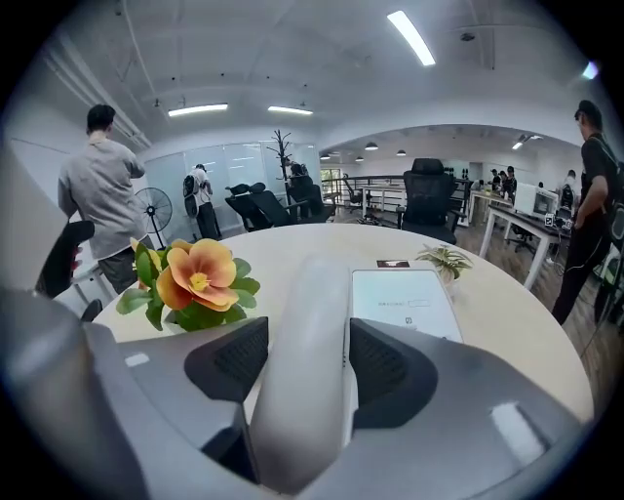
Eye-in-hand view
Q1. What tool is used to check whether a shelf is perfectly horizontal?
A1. A spirit level

Q2. What is the distance between the camera and the tiny green plant at pixel <444, 259>? Give it in meters. Return JSON.
A2. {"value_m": 0.17}

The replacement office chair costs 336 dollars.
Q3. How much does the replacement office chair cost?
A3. 336 dollars

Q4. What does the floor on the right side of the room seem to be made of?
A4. The floor seems to be made of wood or wood-look planks.

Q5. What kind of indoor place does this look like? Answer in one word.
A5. Office

Q6. From this vantage point, how far off is point <313, 125>? Give it in meters. Return JSON.
A6. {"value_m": 4.35}

Q7. distance camera point <393, 120>
Give it in meters. Return JSON.
A7. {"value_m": 2.64}

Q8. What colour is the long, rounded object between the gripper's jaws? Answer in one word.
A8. White

